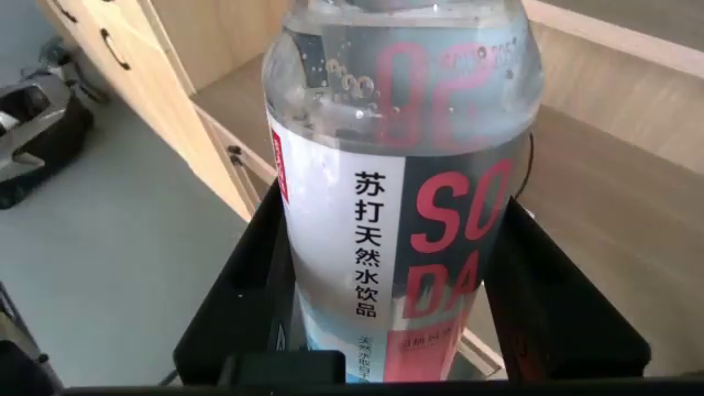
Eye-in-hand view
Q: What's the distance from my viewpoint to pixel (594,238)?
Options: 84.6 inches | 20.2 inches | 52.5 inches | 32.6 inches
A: 20.2 inches
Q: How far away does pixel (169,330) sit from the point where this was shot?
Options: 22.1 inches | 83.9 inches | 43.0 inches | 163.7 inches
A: 43.0 inches
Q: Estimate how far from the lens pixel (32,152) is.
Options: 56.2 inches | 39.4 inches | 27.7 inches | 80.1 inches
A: 56.2 inches
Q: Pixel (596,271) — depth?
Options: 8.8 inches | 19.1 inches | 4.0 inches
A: 19.1 inches
